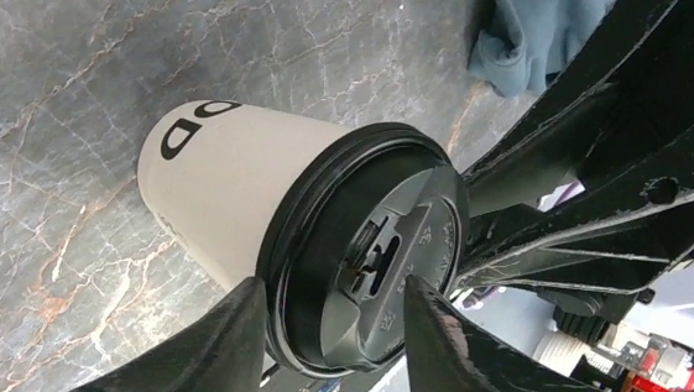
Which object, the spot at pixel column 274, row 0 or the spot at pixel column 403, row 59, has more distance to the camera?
The spot at pixel column 403, row 59
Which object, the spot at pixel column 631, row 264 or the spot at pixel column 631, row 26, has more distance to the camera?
The spot at pixel column 631, row 264
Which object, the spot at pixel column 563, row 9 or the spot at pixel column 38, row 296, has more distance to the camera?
The spot at pixel column 563, row 9
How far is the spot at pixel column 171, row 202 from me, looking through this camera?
Approx. 20.0 cm
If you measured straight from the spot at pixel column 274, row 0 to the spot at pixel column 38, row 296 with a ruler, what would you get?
Approx. 16.2 cm
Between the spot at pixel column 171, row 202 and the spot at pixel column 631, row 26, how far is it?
Approx. 17.3 cm
